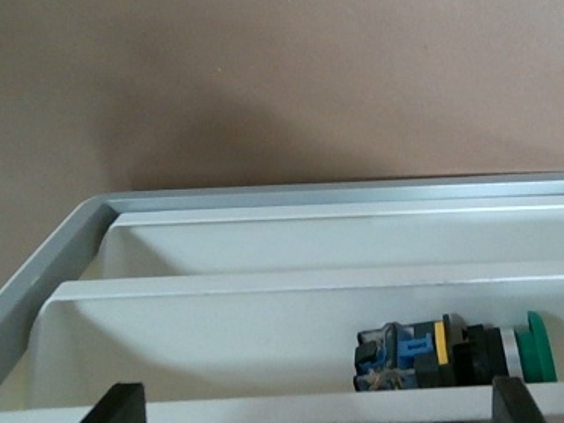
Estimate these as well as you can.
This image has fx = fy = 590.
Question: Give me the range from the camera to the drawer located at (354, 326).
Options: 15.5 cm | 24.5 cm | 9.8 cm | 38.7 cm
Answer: 24.5 cm

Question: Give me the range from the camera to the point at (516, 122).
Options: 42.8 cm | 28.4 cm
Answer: 28.4 cm

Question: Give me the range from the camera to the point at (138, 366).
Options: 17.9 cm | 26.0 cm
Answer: 26.0 cm

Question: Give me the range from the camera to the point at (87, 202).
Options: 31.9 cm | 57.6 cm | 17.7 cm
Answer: 31.9 cm

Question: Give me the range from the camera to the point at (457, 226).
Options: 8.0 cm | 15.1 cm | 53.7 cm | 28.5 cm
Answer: 28.5 cm

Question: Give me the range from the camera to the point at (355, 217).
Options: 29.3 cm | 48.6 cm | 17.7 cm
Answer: 29.3 cm

